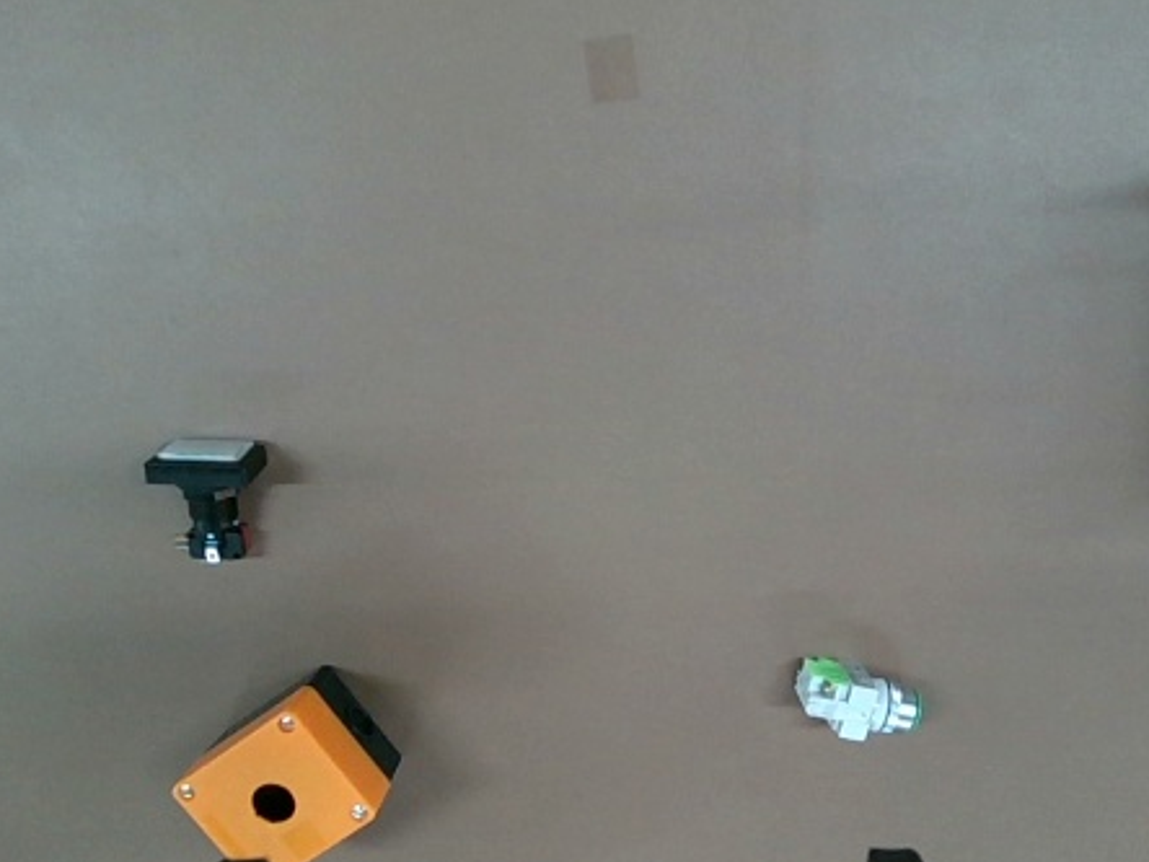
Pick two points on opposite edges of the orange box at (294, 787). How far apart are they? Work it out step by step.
Real size ≈ 7.5 cm
Edges: (248, 723), (335, 843)
Size in the image = sqrt((335 - 248)^2 + (843 - 723)^2) = 148 px
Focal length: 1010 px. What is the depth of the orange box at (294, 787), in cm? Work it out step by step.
Distance from the camera = focal length * real size / size in the image = 1010 * 7.5 / 148 = 51.2 cm
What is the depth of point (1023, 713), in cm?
55.7
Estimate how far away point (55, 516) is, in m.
0.530
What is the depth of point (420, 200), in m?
0.497
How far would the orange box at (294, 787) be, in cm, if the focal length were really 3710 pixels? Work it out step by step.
Distance from the camera = focal length * real size / size in the image = 3710 * 7.5 / 148 = 188.0 cm
